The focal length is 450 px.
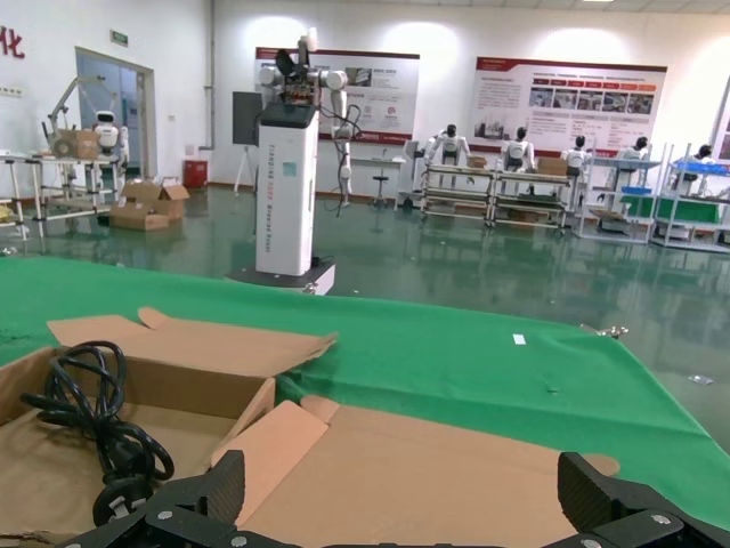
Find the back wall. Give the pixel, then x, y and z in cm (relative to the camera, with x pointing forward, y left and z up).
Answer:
[570,37], at (603.9, -277.7, 326.9)

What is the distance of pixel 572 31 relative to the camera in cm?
602.6

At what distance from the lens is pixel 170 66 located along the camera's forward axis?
245.79 inches

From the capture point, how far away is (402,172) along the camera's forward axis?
666.8 cm

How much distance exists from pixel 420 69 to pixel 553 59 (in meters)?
1.84

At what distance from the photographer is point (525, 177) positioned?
20.151ft

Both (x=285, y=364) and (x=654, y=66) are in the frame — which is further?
(x=654, y=66)

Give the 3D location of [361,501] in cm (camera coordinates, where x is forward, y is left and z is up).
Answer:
(32.8, 0.5, -16.6)

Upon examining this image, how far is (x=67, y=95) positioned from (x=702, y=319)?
21.273ft

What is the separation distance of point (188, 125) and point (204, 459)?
23.656ft

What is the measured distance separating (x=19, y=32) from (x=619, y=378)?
6.00 m

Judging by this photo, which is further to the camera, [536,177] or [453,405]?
[536,177]

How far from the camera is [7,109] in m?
4.39

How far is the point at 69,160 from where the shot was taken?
13.686 feet

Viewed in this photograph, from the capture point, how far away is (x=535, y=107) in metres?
6.29

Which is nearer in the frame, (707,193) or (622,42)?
(707,193)

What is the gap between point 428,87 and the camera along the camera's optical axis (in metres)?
6.43

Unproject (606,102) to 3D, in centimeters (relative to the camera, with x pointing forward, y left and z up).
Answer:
(614.4, -331.4, 242.0)
